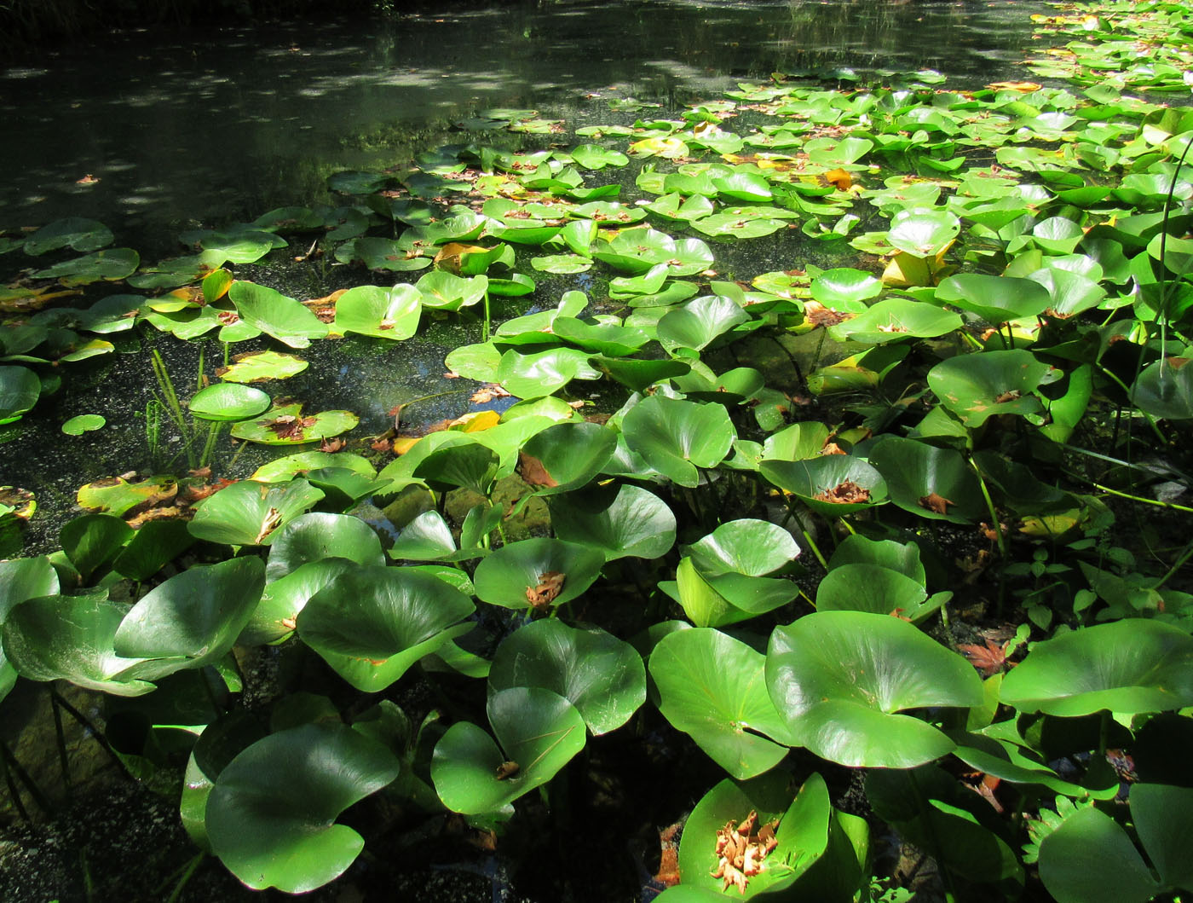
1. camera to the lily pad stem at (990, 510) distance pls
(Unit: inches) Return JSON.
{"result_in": 54.7}
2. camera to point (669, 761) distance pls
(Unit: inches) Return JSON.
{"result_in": 46.2}
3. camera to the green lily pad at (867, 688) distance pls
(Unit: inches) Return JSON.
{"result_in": 39.5}
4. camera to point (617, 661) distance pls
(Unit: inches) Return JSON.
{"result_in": 43.3}
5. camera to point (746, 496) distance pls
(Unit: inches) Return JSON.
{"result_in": 64.0}
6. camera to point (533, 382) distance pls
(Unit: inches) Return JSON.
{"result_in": 71.6}
